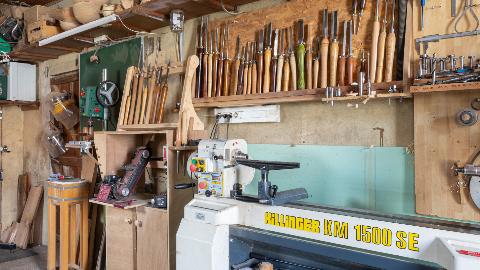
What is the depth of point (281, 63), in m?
2.395
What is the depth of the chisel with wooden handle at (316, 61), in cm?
224.6
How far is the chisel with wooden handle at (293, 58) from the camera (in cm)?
236.5
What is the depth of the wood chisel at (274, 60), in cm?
243.8
